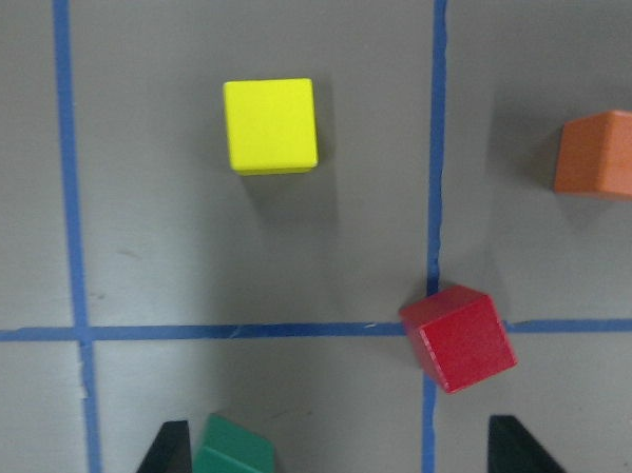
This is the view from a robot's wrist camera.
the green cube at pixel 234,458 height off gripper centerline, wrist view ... down: 11.1cm
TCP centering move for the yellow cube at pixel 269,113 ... left: 3.0cm, up: 13.2cm
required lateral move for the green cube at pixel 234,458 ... left
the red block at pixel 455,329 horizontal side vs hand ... right
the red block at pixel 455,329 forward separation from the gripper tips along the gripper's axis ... 17.0cm
